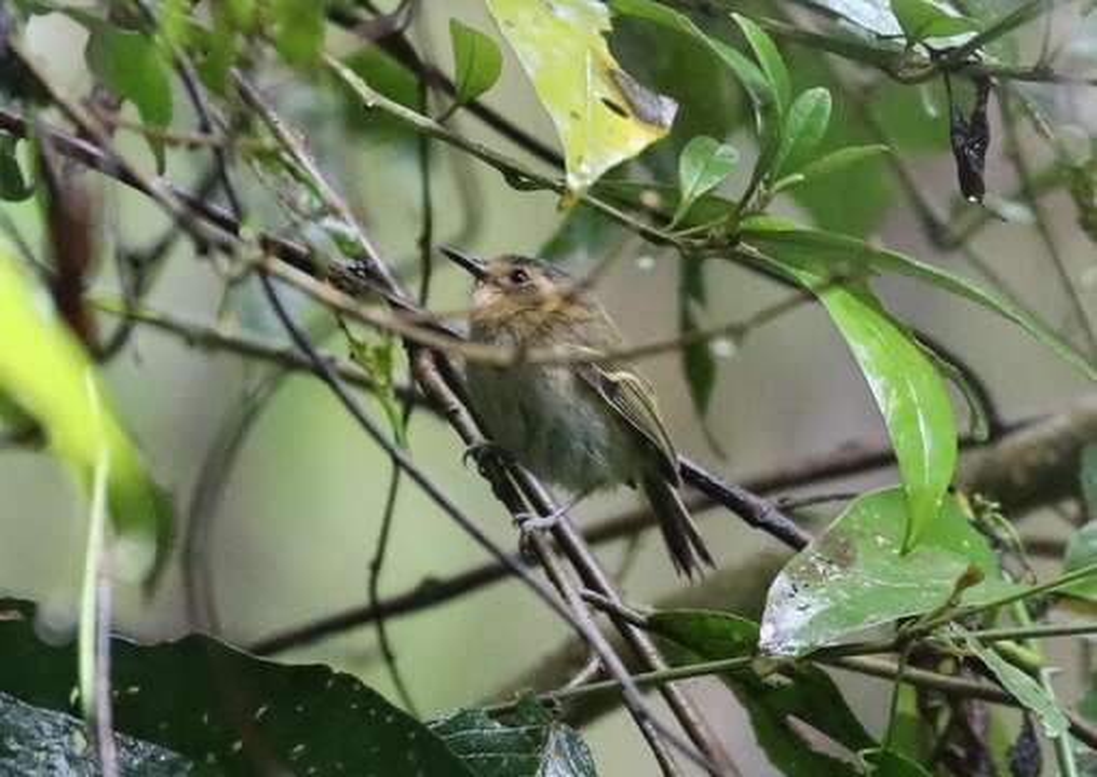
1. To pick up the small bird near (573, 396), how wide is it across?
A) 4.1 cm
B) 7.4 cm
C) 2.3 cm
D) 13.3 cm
A) 4.1 cm
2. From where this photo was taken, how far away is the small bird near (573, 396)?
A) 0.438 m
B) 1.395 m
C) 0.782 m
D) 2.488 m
C) 0.782 m
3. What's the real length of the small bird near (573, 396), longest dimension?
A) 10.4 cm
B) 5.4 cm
A) 10.4 cm
